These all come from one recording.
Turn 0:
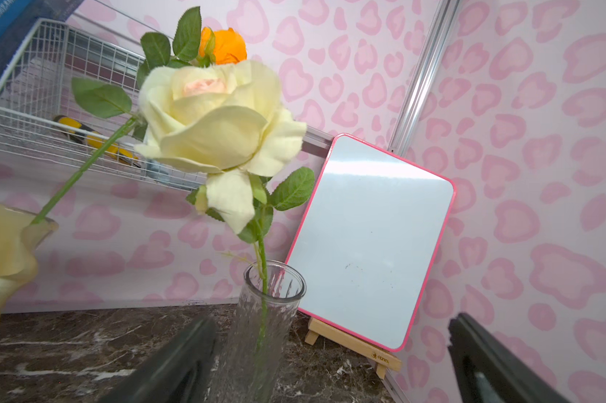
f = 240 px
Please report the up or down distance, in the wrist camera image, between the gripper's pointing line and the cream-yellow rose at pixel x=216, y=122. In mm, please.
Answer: 57 up
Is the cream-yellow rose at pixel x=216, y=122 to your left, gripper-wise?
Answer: yes
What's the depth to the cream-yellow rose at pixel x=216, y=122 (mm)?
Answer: 145
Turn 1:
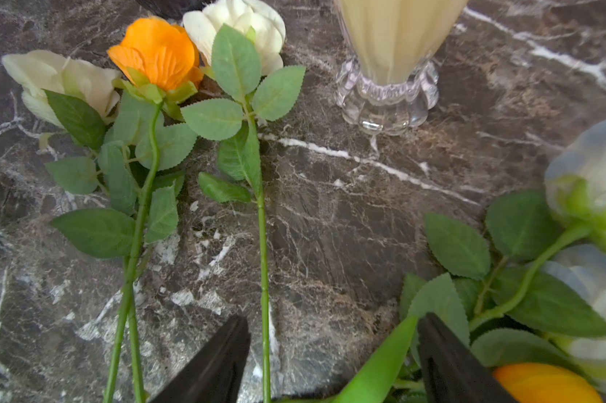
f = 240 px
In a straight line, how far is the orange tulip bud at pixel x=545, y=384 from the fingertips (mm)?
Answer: 116
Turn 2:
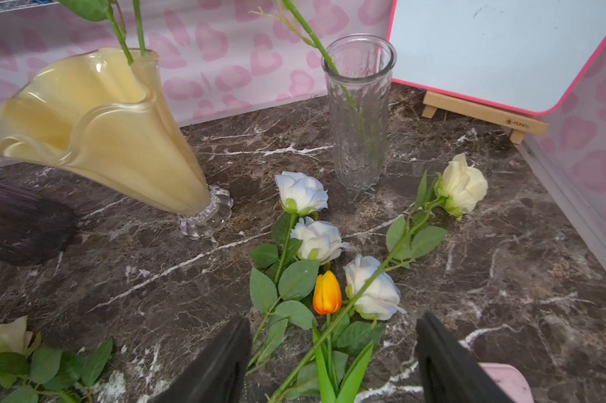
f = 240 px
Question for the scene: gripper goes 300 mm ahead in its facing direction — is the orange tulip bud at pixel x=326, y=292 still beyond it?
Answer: no
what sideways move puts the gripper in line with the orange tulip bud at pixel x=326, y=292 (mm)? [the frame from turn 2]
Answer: 4 left
